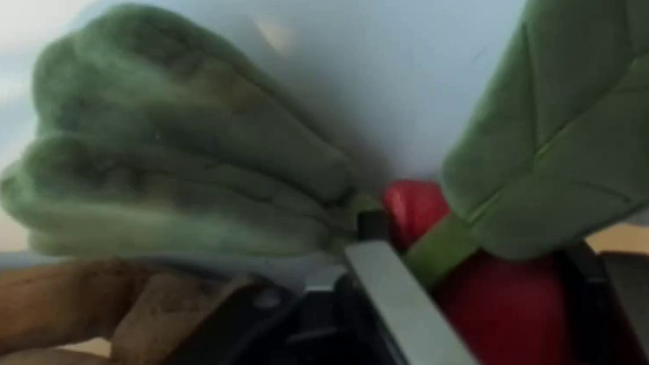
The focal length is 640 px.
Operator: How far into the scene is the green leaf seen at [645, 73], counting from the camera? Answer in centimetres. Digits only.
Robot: 12.0
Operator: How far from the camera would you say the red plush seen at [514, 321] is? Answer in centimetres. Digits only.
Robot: 12.9
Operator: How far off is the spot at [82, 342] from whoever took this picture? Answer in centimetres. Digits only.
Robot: 19.2
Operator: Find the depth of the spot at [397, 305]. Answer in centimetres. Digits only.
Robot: 11.0
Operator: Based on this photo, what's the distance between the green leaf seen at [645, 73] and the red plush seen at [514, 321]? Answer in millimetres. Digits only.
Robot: 55
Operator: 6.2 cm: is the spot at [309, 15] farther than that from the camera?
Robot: yep
